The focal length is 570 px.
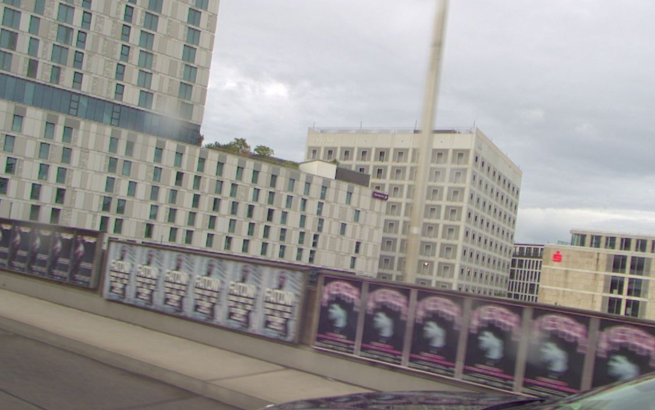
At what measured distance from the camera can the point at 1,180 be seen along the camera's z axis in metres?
81.4

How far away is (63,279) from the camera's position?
9.60 metres

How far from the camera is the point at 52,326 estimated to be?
762 cm

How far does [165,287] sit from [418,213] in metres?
3.84

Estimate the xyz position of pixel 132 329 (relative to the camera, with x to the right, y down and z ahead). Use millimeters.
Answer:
(-2783, 1718, 8149)

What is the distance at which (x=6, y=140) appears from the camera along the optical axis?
8204cm

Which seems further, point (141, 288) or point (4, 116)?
point (4, 116)

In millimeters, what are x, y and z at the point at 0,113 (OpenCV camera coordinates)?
(-44838, -11881, 81447)

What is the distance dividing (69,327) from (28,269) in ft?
9.92

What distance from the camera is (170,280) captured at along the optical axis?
27.0ft

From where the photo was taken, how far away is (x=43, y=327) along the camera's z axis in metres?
7.40

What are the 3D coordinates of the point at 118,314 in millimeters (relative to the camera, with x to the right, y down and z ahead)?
(-3197, 1616, 8760)

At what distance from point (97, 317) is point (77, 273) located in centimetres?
88

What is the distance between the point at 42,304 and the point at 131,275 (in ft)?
6.47

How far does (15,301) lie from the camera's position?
31.0 ft

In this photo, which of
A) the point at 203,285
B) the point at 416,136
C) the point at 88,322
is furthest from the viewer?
the point at 88,322

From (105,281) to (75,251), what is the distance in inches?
37.6

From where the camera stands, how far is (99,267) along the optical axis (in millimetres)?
9144

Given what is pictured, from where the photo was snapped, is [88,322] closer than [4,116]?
Yes

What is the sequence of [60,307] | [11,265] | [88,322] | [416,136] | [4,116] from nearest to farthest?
[416,136] < [88,322] < [60,307] < [11,265] < [4,116]

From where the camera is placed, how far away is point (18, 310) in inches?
336

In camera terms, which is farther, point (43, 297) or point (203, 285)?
point (43, 297)

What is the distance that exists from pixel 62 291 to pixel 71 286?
237 mm
